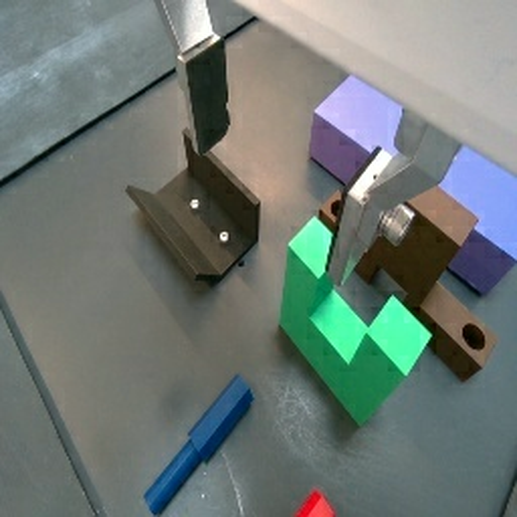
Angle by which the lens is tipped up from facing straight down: 34°
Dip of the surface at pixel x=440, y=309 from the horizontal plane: 1°
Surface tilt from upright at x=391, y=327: 89°
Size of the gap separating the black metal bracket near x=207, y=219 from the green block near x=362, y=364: 0.068 metres
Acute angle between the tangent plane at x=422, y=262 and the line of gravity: 1°
